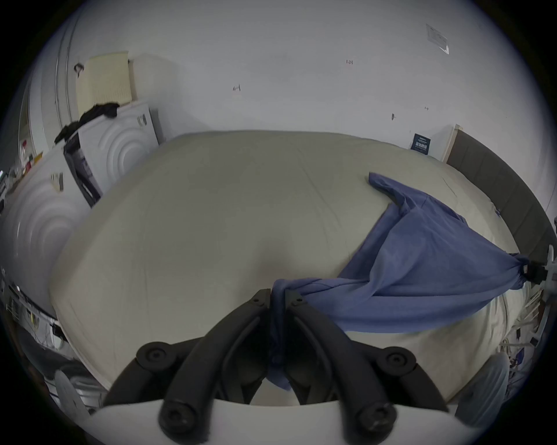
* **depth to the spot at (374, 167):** 19.7 in
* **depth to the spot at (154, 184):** 16.8 in
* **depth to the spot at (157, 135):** 36.0 in
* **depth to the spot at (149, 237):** 11.0 in
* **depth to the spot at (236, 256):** 10.2 in
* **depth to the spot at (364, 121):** 31.4 in
